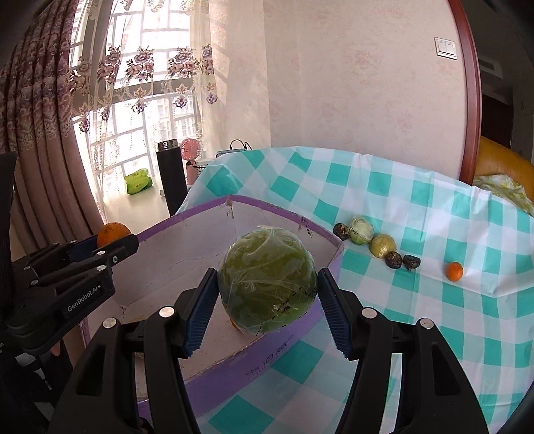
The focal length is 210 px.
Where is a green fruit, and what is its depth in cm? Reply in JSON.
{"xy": [267, 277], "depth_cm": 9.6}
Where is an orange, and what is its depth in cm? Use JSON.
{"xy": [113, 231], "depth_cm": 14.6}
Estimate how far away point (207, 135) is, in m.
1.096
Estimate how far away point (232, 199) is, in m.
0.385
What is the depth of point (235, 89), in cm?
84.1
